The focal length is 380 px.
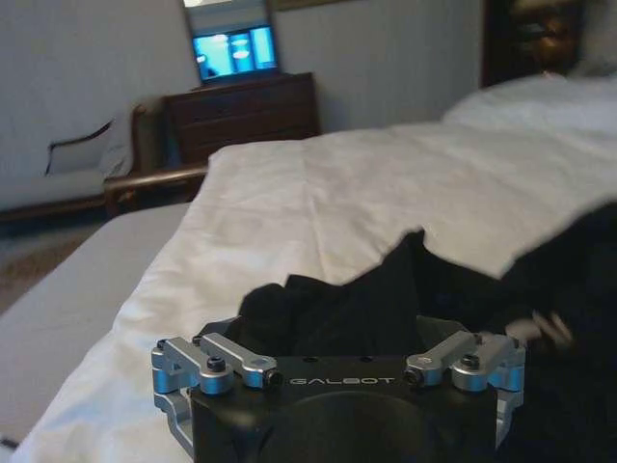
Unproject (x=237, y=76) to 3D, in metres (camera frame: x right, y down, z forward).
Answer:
(-0.608, -1.350, 3.209)

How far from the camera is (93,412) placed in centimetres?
32.6

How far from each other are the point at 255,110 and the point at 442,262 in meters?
2.755

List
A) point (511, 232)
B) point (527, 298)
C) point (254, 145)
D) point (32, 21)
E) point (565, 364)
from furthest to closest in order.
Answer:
point (32, 21) → point (254, 145) → point (511, 232) → point (527, 298) → point (565, 364)

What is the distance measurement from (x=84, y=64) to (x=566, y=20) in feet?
11.236

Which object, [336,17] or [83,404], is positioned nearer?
[83,404]

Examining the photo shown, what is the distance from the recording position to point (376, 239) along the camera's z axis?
56.6 cm

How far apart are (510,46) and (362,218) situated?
3270 mm

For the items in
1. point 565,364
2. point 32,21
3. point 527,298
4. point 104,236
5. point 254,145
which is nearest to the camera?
point 565,364

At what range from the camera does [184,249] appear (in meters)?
0.648

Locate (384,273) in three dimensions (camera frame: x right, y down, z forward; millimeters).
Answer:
(65, 33, 332)

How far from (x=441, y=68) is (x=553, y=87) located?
86.97 inches

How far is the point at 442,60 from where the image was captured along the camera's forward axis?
3.334 metres

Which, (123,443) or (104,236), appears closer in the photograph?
(123,443)

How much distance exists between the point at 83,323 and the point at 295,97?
2.454 meters

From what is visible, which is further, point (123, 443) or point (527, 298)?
point (527, 298)

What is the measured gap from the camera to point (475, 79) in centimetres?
341.7

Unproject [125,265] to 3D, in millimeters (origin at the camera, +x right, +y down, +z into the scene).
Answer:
(-512, 83, 1055)

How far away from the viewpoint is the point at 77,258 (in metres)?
1.178

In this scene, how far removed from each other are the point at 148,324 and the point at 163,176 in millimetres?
1287

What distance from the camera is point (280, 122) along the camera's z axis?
293.9cm

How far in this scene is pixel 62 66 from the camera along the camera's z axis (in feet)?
10.084

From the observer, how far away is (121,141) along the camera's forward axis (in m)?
2.823
